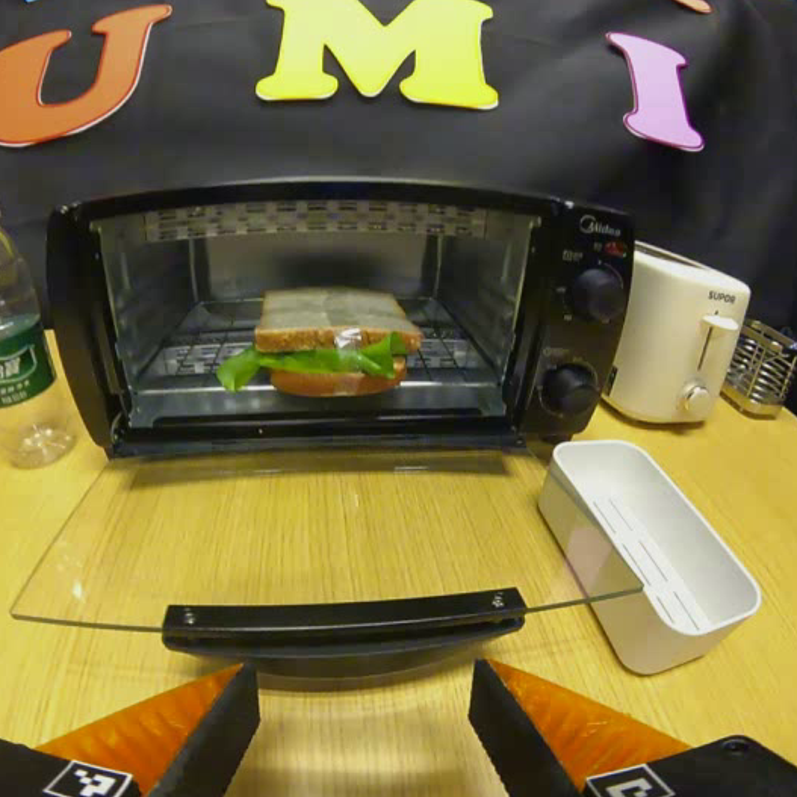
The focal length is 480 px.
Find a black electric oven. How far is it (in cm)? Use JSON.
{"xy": [498, 266], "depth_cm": 29.0}
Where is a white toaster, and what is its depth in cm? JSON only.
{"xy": [687, 297], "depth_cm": 29.1}
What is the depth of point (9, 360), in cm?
23.4
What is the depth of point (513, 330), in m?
0.280
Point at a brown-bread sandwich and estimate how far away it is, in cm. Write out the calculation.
Pixel: (338, 339)
Opposite edges: (254, 342), (419, 342)
Size in pixels = 419 - 254 = 165 px
True size: about 9.8 cm
Depth = focal length * true size / size in pixels = 480 * 9.8 / 165 = 28.5 cm
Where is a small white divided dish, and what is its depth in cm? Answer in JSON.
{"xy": [626, 524], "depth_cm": 26.7}
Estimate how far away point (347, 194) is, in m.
0.209
